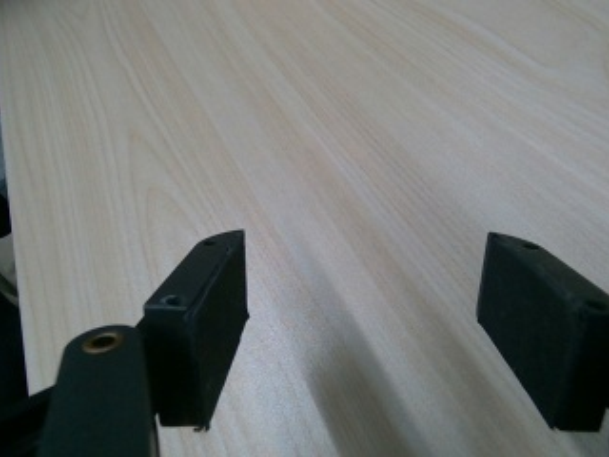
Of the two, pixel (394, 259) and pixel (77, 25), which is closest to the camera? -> Pixel (394, 259)
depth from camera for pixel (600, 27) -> ~15.8 centimeters
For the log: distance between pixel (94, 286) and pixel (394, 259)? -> ~11.8 centimeters
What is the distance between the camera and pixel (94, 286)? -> ~16.7 centimeters
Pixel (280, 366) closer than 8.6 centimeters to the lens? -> No
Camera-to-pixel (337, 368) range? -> ~12.3 centimeters
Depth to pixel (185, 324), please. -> ~6.7 centimeters
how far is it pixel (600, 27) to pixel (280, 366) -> ~17.7 centimeters
